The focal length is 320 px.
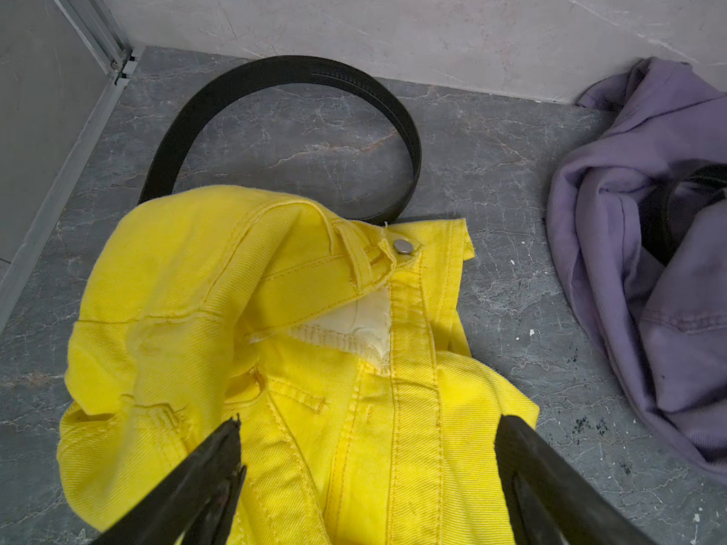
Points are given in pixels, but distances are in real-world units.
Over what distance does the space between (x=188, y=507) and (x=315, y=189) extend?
312 millimetres

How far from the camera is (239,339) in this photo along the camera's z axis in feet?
0.607

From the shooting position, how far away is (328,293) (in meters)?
0.207

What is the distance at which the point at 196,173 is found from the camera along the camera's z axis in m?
0.352

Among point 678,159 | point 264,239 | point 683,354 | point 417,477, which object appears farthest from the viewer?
point 678,159

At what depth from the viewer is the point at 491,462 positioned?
0.751 feet

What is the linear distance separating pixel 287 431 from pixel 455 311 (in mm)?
178

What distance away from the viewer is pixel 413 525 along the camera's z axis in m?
0.200

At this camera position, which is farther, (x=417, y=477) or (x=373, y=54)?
(x=373, y=54)

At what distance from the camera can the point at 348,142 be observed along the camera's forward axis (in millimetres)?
373

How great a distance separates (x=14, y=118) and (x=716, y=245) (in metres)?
0.681

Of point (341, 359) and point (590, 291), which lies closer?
point (341, 359)

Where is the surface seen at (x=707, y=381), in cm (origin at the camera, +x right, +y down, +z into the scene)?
(26.0, 7.7, 23.5)

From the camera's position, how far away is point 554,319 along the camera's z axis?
0.312m

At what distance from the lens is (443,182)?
358 millimetres

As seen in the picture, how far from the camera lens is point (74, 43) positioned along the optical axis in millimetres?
387

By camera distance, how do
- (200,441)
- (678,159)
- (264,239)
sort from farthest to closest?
(678,159)
(264,239)
(200,441)

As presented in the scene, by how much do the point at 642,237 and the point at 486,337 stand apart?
19.8 cm

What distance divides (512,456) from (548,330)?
265 millimetres

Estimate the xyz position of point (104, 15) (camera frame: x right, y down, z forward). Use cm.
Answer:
(-32.1, -29.9, 39.0)

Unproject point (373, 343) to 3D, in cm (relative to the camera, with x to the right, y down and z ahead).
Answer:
(0.7, 4.6, 22.3)

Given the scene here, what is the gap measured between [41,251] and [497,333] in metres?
0.452

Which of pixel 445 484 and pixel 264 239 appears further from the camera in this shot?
pixel 445 484
